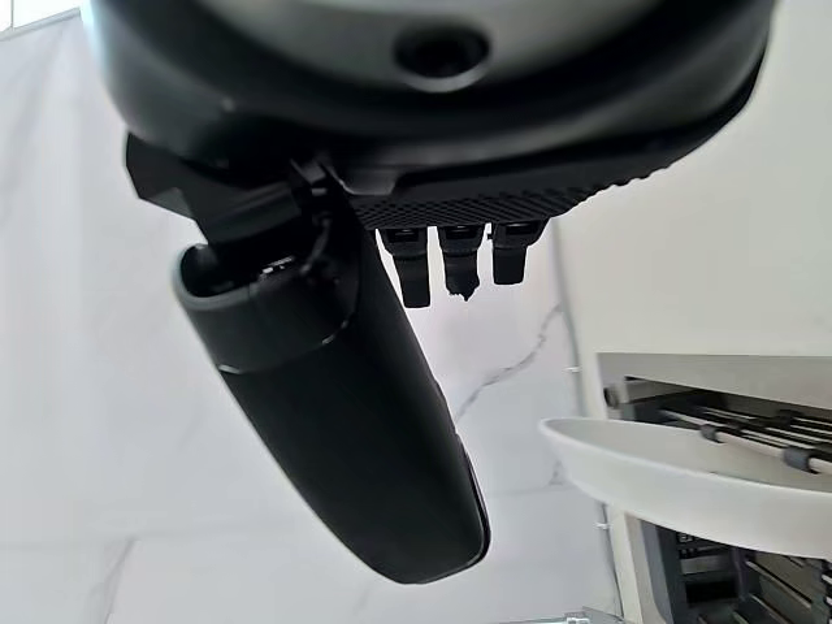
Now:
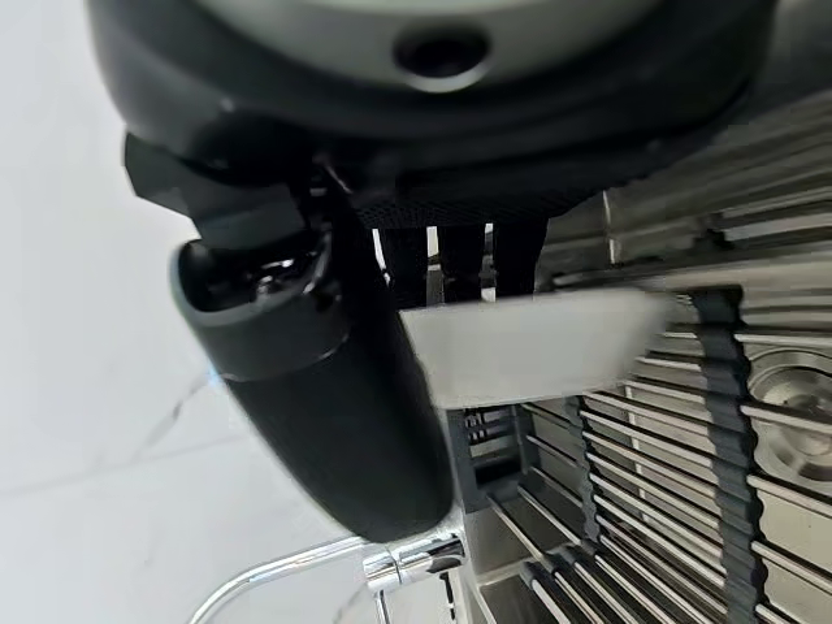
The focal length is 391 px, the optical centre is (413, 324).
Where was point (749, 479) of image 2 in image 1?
out of view
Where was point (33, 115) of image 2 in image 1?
hidden
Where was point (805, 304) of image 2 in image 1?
out of view
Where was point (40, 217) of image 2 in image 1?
hidden
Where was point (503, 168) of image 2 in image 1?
on the gripper
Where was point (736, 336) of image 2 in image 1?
out of view
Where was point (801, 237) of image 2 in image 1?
out of view
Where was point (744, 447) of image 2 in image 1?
out of view
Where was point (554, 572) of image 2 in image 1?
out of view
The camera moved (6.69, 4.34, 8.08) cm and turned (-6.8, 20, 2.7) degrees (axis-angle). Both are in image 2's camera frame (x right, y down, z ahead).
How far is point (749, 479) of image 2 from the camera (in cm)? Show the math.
Match in image 1: out of view, so can't triangulate
Depth by eye ≈ 15.0 cm
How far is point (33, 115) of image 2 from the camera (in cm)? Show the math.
Match in image 1: hidden, so can't triangulate
Depth by eye ≈ 42.6 cm
